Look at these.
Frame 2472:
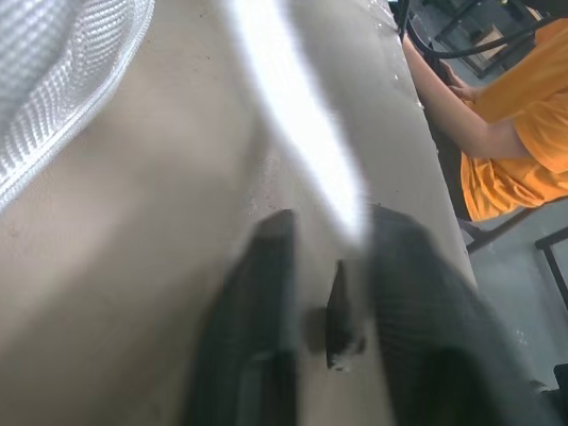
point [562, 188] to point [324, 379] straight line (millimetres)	956
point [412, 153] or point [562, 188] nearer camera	point [412, 153]
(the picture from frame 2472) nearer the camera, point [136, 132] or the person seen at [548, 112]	point [136, 132]
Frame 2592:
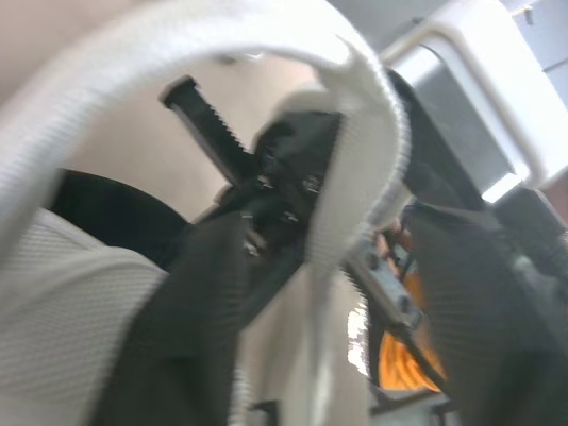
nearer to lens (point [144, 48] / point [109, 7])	point [144, 48]
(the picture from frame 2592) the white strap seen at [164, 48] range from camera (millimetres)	74
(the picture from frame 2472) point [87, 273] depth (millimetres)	79
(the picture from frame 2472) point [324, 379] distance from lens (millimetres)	86
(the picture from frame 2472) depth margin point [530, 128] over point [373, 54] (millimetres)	581
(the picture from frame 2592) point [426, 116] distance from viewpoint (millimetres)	87
